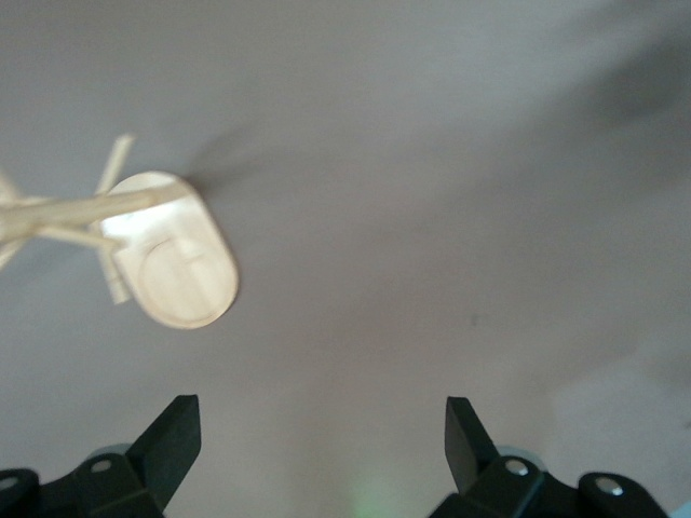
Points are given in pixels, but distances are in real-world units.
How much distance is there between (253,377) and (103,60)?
462 mm

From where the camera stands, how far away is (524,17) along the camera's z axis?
55.3 centimetres

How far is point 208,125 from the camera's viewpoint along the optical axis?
0.54 metres

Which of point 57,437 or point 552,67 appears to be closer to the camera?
point 552,67

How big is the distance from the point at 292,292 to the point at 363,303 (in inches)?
4.13

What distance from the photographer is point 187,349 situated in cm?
60.1

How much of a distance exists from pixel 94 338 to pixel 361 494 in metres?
0.48

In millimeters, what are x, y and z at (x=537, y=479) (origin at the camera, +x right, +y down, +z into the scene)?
(45, 52, 100)

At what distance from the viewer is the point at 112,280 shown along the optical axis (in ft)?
1.85

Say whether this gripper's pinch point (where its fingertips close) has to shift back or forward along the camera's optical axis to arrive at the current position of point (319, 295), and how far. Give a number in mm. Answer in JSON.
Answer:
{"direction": "forward", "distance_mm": 441}

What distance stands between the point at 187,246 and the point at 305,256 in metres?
0.16

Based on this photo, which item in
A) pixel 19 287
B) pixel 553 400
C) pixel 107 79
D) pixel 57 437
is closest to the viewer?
pixel 107 79

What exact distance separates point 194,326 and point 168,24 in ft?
1.28

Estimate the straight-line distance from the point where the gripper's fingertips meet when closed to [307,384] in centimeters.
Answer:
48.8

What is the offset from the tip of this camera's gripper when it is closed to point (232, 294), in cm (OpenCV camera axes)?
(-15.1, -2.0, 41.7)

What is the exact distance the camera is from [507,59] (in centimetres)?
56.2

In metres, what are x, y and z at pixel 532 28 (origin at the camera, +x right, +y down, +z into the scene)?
(0.247, -0.316, 0.557)

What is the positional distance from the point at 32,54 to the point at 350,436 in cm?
67.1

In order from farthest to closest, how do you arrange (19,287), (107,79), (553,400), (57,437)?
(553,400) > (57,437) > (19,287) > (107,79)

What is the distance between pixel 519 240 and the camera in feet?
2.03

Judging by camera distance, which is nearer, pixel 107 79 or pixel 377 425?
pixel 107 79

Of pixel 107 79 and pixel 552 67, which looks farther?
pixel 552 67

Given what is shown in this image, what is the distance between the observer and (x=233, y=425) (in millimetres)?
636

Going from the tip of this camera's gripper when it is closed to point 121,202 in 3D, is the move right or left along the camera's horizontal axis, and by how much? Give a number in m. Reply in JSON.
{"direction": "left", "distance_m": 0.234}

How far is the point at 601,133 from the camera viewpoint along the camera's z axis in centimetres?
59.9

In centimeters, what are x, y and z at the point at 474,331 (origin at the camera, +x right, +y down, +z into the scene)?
(19.4, 10.5, 64.5)

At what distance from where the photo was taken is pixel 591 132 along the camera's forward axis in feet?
1.96
